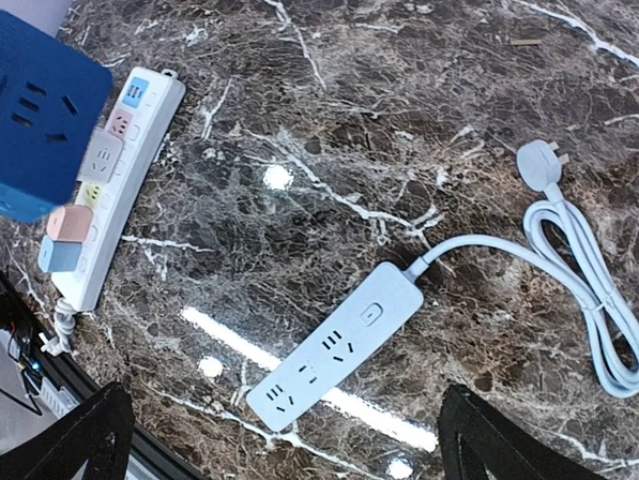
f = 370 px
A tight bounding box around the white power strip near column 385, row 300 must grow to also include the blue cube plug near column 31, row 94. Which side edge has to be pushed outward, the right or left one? left
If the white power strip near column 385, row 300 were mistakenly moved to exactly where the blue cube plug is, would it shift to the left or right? left
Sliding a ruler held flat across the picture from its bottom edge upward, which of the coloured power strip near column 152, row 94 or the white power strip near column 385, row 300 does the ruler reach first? the white power strip
